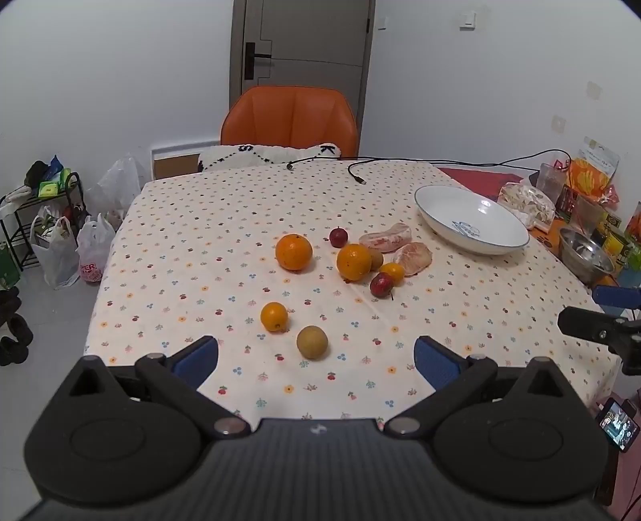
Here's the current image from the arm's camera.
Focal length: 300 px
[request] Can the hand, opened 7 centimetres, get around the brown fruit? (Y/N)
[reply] Y
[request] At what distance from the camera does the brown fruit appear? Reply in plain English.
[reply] The brown fruit sits about 23.7 centimetres away.
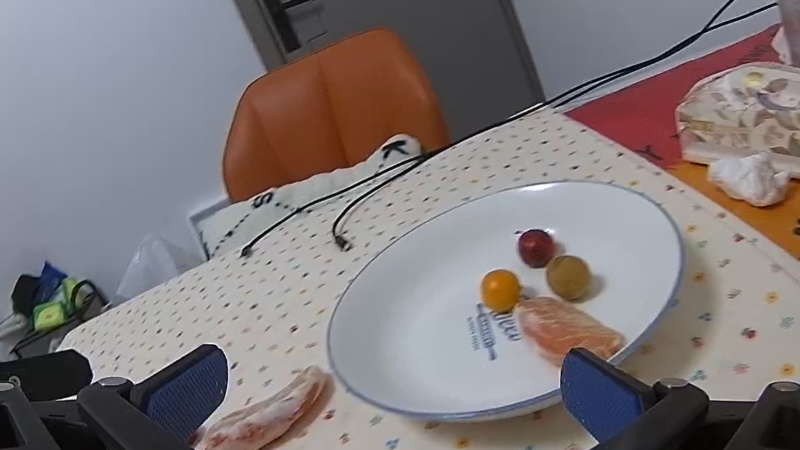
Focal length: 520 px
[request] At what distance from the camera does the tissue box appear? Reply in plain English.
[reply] The tissue box sits about 29.3 centimetres away.
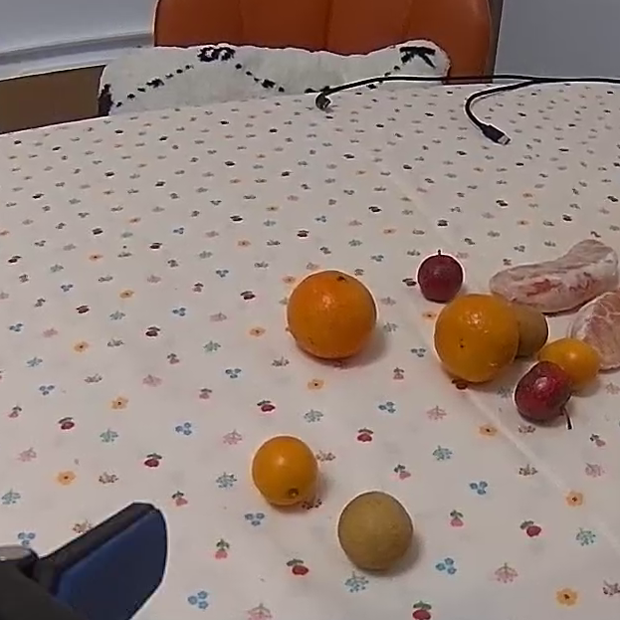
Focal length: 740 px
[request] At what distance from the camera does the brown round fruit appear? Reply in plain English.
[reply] The brown round fruit sits about 24.7 centimetres away.
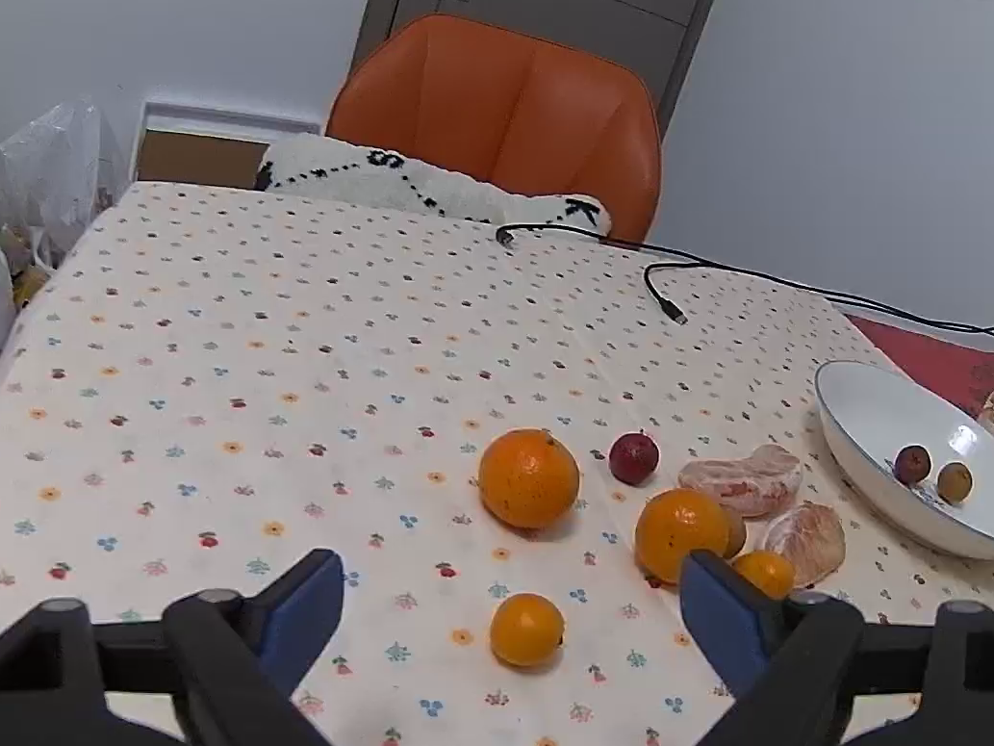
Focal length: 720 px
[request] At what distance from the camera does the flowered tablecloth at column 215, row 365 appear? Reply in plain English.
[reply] The flowered tablecloth sits about 32.9 centimetres away.
